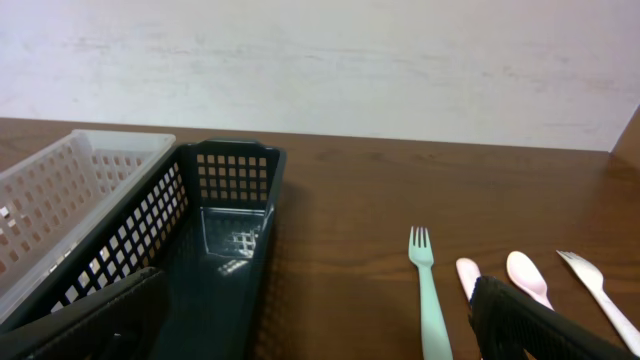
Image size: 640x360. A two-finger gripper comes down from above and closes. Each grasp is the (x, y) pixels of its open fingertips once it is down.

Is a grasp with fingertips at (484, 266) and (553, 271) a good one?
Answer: Yes

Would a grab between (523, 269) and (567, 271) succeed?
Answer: No

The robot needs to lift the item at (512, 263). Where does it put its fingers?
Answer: [[501, 276], [548, 279]]

